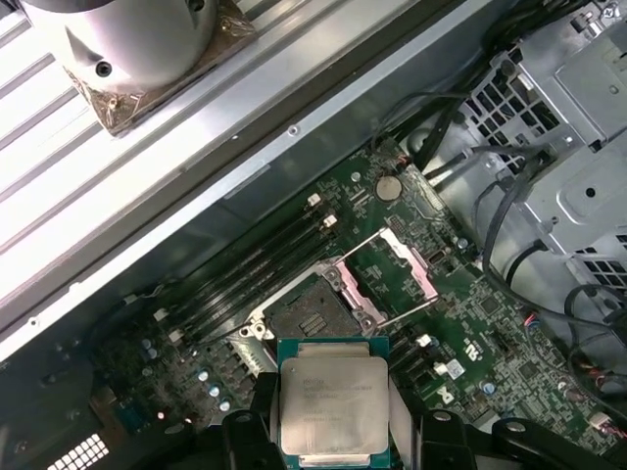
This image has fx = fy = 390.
Range to the board @ (508, 332)?

About 12.0in.

What's the depth of the spot at (442, 309) in this frame?

It's about 12.1in away.

How far is the spot at (86, 70) from where the picture was taken?

Depth: 12.4in.

does the spot at (518, 291) exceed 30in in distance from the camera

No.

Looking at this photo, what's the depth of the spot at (121, 383)?

Looks like 11.9in.

